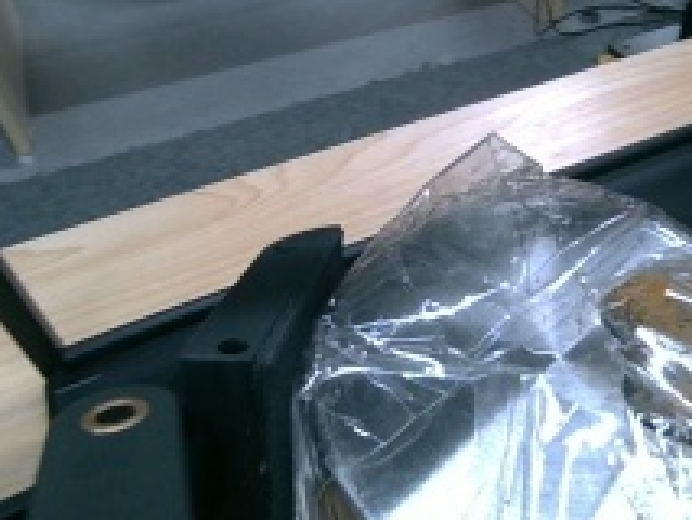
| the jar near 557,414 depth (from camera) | 7 cm |
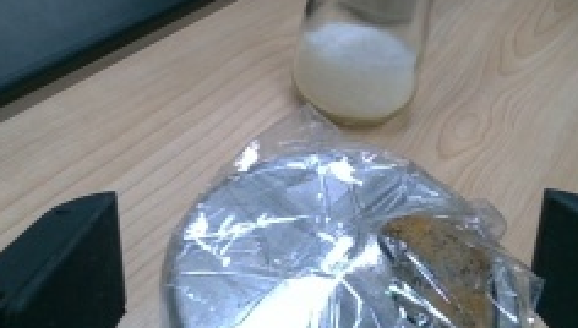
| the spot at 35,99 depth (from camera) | 29 cm |
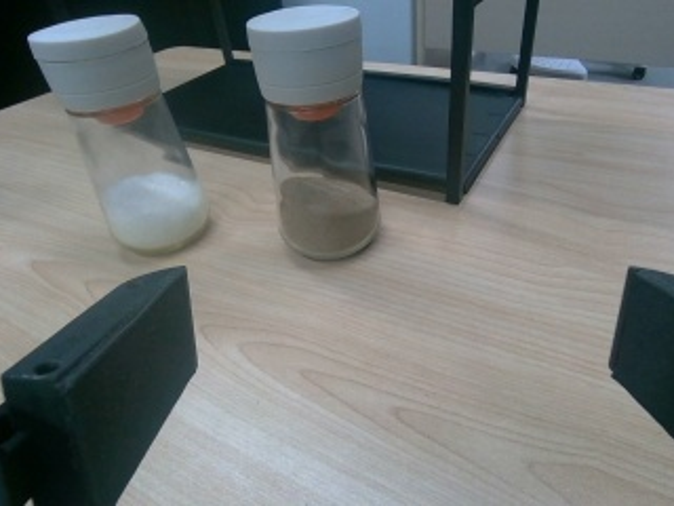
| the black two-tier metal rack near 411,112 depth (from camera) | 46 cm |
